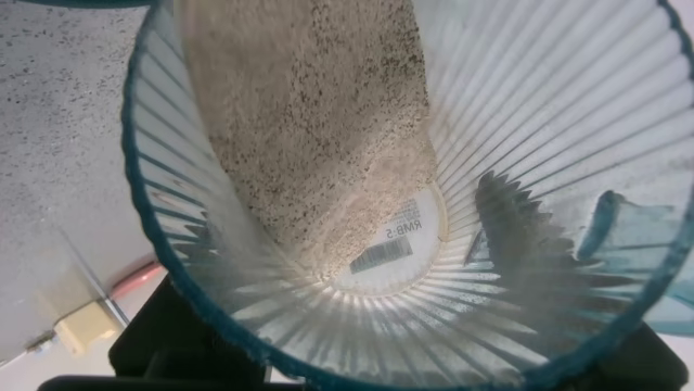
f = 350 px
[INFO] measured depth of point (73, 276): 67.6 centimetres.
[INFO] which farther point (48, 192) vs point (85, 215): Point (85, 215).
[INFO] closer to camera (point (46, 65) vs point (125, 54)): Point (46, 65).
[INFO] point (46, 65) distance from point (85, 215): 29.9 centimetres.
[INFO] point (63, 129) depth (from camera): 26.5 centimetres.
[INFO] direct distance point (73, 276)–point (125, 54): 63.1 centimetres.
